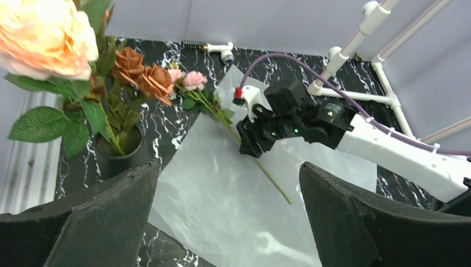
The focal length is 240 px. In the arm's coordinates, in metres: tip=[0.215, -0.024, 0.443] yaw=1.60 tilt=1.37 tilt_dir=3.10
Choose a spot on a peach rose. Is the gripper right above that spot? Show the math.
Peach rose: pixel (48, 41)
Going straight down, the gripper lands at: (169, 233)
Gap right in the image ≈ -0.124 m
Gap up in the image ≈ 0.076 m
Image right, in the arm's axes = (cos(yaw), sin(yaw)) = (cos(1.60), sin(1.60)) = (-0.029, 1.000)
Image up, in the arm's axes = (-sin(yaw), cos(yaw)) = (-1.000, -0.029)
Move = gap right * image right + gap up * image up = -0.124 * (-0.029, 1.000) + 0.076 * (-1.000, -0.029) = (-0.072, -0.126) m
Target = tip + move = (0.215, -0.024) + (-0.072, -0.126) = (0.143, -0.150) m
Length of the move = sqrt((-0.072)^2 + (-0.126)^2) = 0.145 m
Lined up (within 0.02 m)? 0.145 >= 0.02, so no
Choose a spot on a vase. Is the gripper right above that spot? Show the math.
Vase: pixel (115, 164)
Going straight down, the gripper lands at: (169, 233)
Gap right in the image ≈ -0.104 m
Gap up in the image ≈ 0.077 m
Image right, in the arm's axes = (cos(yaw), sin(yaw)) = (cos(1.60), sin(1.60)) = (-0.029, 1.000)
Image up, in the arm's axes = (-sin(yaw), cos(yaw)) = (-1.000, -0.029)
Move = gap right * image right + gap up * image up = -0.104 * (-0.029, 1.000) + 0.077 * (-1.000, -0.029) = (-0.074, -0.106) m
Target = tip + move = (0.215, -0.024) + (-0.074, -0.106) = (0.141, -0.130) m
Length of the move = sqrt((-0.074)^2 + (-0.106)^2) = 0.129 m
Lined up (within 0.02 m)? 0.129 >= 0.02, so no
